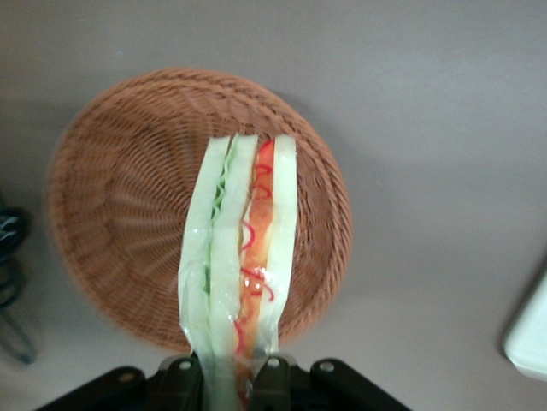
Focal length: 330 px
> What's the range from the camera to pixel (67, 137)?
29.6 centimetres
> At which pixel can you see the reddish-brown wicker basket, and how far away, in cm?
(120, 215), 35.5 centimetres
> Checking: how far is the wrapped sandwich at (243, 257) from pixel (148, 175)?
24.1 centimetres
